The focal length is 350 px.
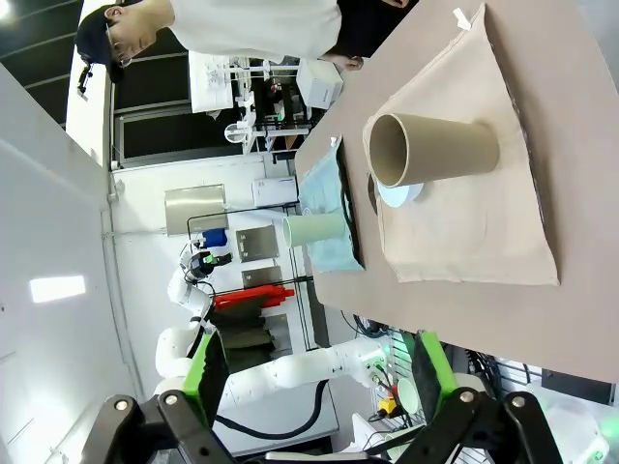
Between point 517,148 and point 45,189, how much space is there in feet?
10.908

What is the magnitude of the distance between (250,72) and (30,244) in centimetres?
257.2

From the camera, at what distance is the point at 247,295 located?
4.387 m

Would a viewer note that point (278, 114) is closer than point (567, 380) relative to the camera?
No

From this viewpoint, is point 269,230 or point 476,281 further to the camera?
point 269,230

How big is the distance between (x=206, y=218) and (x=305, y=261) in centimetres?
143.5

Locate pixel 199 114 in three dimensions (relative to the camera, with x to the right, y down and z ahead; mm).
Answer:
(-1573, -1731, 4452)

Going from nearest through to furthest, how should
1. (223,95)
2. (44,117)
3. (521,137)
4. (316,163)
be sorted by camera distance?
(521,137), (316,163), (44,117), (223,95)

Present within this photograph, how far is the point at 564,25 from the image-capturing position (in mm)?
261

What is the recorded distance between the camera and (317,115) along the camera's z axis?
333.6 centimetres

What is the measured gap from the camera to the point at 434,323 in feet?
2.042

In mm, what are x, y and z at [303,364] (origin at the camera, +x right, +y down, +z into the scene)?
(-34, 393, 1060)

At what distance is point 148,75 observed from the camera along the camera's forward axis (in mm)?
4238

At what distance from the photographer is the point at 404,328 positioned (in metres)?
0.733

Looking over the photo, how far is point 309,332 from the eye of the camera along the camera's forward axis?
188.09 inches

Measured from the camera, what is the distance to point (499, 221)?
418 mm

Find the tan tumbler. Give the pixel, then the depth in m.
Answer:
(435,147), 0.358 m

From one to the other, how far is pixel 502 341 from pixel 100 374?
12.842ft
